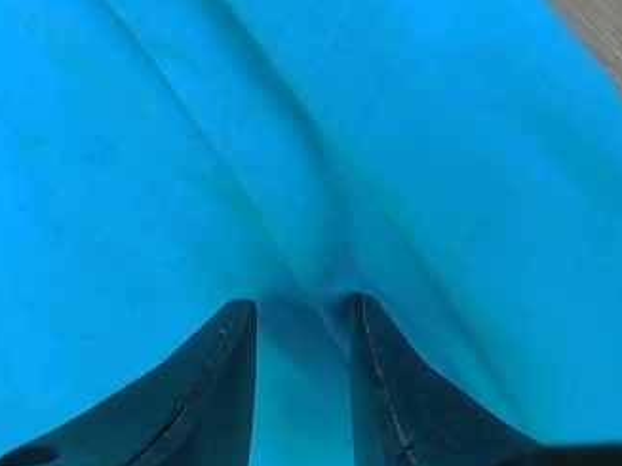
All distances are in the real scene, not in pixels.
A straight line from the point at (569, 250) to the point at (421, 212) would be 3.0 cm long.
From the look of it, the point at (569, 250) is 14.3 cm from the camera.
Comparing the point at (421, 212) with the point at (170, 461), the object at greater depth is the point at (421, 212).
The camera is separated from the point at (115, 103) by 14.4 cm.
